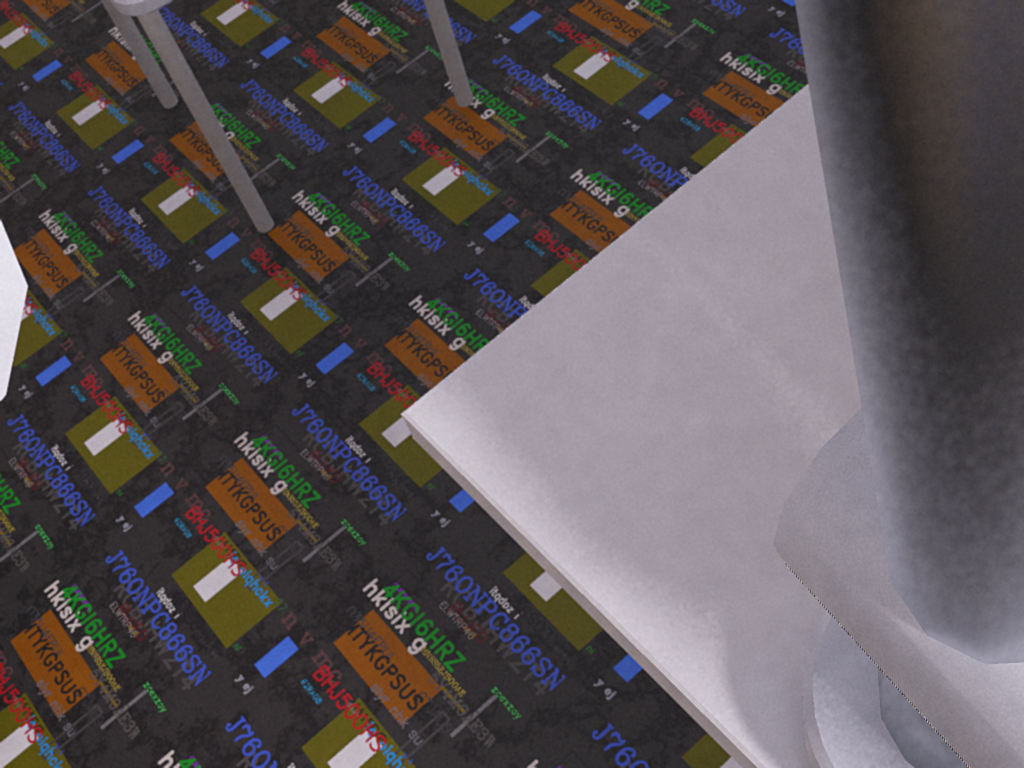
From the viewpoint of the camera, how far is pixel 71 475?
178.2 centimetres

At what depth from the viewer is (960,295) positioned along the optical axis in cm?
19.1

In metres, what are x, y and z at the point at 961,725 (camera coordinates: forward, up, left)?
(0.354, -0.096, -0.126)

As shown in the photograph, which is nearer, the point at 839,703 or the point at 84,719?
the point at 839,703

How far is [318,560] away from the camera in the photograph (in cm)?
162.5

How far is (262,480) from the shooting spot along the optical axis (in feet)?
5.62

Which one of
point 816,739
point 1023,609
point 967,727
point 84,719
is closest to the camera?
point 1023,609

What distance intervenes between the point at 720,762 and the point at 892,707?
98.7 centimetres

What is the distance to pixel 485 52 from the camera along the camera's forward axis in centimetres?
209.5

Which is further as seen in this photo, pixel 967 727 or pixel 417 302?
pixel 417 302

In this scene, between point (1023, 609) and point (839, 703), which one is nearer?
point (1023, 609)

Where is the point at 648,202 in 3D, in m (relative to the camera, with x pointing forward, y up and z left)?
(1.844, 0.265, -0.199)

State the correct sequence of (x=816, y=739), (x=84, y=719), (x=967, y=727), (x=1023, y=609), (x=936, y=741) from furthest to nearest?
(x=84, y=719) > (x=816, y=739) > (x=936, y=741) > (x=967, y=727) > (x=1023, y=609)

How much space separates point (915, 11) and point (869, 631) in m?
0.27

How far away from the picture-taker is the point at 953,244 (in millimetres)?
181

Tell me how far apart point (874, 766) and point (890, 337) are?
293 millimetres

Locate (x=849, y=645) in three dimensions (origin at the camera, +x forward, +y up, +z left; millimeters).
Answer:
(490, -101, -131)

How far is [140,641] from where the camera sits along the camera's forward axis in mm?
1613

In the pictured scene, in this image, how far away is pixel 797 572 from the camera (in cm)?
40.1

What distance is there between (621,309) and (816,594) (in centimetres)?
26.9

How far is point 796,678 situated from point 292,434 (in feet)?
4.24

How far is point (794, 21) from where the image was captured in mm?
1989

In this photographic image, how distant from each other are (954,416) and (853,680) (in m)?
0.28
